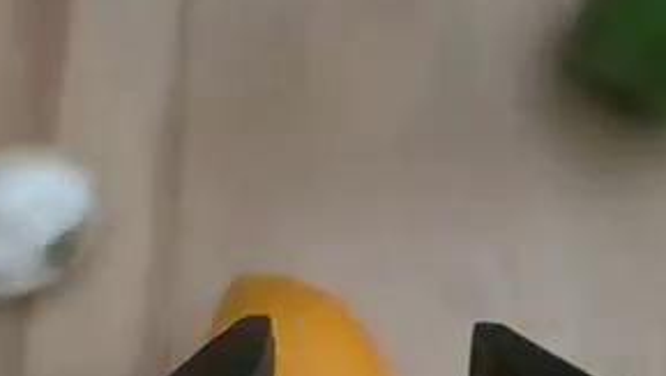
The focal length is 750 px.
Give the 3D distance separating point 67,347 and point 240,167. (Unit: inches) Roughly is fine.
Around 3 inches.
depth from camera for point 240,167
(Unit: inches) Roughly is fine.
It's about 11 inches away.
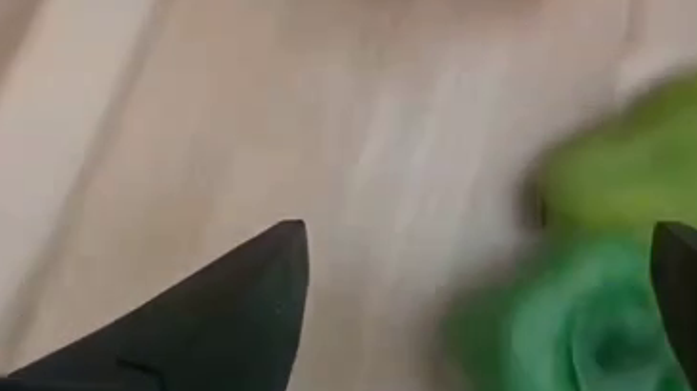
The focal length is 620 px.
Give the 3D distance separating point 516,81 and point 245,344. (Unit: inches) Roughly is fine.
Around 8 inches.
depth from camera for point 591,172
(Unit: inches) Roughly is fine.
It's about 8 inches away.
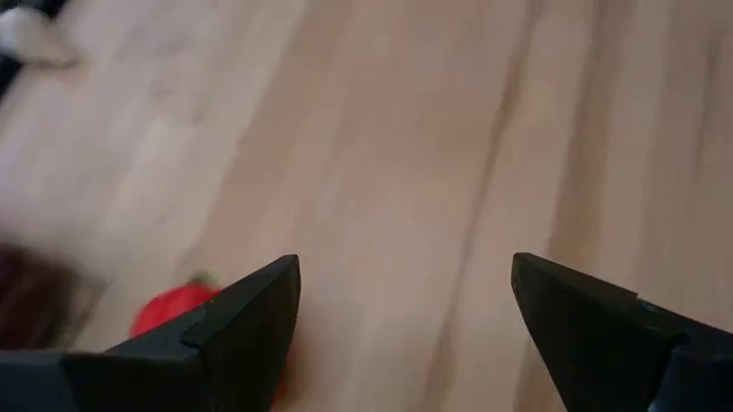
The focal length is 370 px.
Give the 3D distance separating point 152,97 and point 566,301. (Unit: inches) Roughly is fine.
Around 15 inches.
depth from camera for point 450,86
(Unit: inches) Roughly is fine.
It's about 11 inches away.
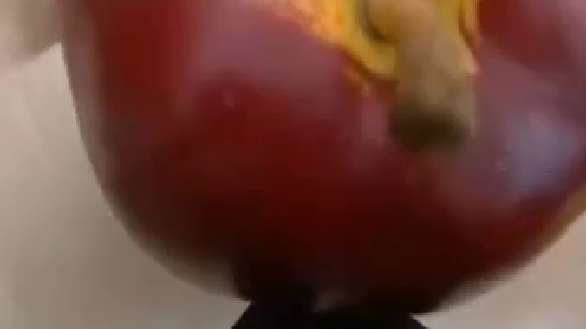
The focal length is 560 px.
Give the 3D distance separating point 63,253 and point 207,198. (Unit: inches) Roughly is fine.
Around 4 inches.
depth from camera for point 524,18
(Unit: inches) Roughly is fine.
It's about 2 inches away.
